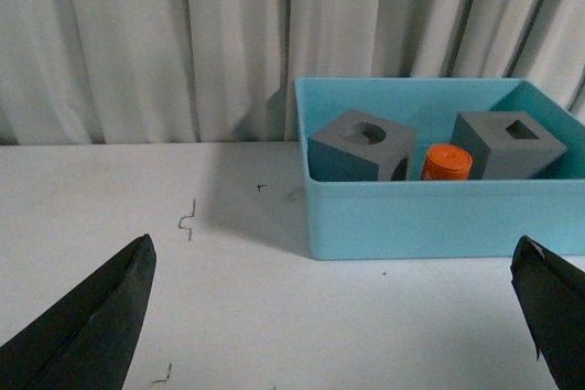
Fingertips: closer than 10 inches to the box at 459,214?
[A] No [B] Yes

A

I need the approach-axis distance from the fingertips to the cylinder.
[A] 5 inches [B] 12 inches [C] 8 inches [D] 18 inches

B

Is the round-recess cube at 361,148 beyond where the jaws end up after a 7 inches advance along their pointing direction?
[A] No [B] Yes

B

Tell me whether the square-recess cube at 506,143 is left or right of the end effector.
[A] right [B] left

A

Which way to the cylinder from the tool tip, left or right?
[A] right [B] left

A

